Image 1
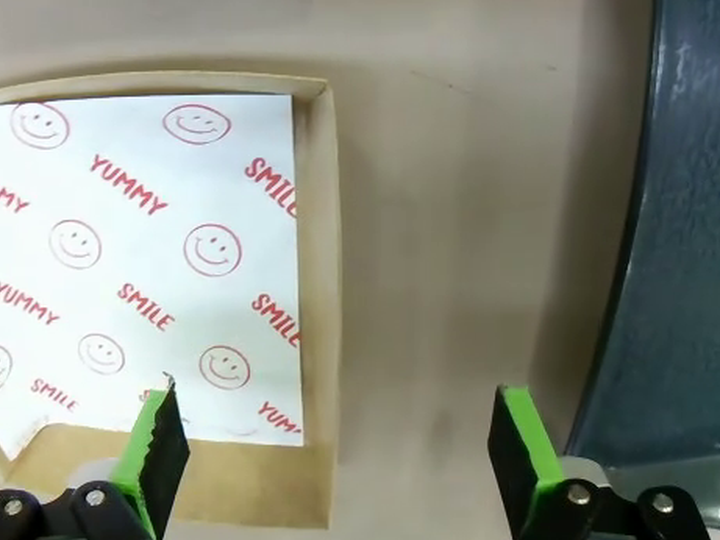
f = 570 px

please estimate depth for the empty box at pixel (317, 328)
182 mm.
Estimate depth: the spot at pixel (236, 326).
182 mm.
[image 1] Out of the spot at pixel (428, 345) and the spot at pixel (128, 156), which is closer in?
The spot at pixel (128, 156).
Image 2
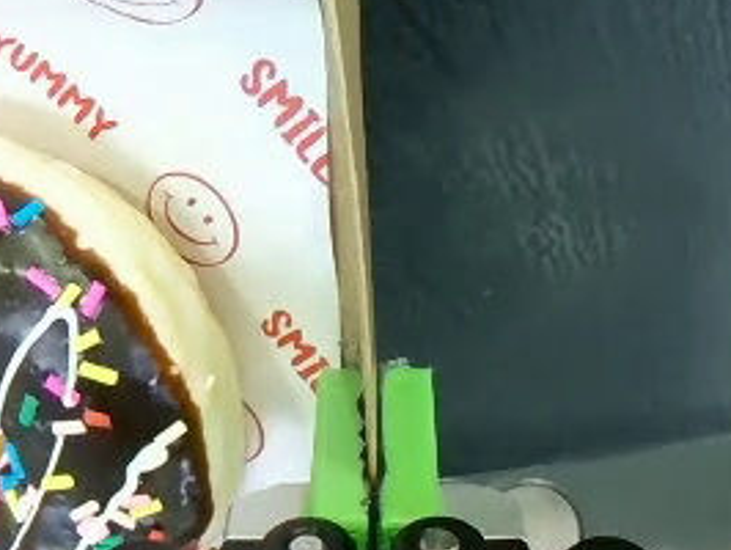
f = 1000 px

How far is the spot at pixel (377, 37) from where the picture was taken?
179 mm.
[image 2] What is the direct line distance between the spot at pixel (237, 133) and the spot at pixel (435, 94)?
54 mm.
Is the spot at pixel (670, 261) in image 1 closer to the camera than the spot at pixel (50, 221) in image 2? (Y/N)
N.
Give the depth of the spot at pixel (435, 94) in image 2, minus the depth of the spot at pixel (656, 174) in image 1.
35 mm.
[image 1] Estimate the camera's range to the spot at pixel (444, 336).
183 mm.
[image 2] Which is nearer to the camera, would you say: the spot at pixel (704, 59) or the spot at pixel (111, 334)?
The spot at pixel (111, 334).
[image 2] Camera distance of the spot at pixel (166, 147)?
147 mm.
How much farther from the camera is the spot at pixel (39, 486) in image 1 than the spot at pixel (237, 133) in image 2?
30 mm.
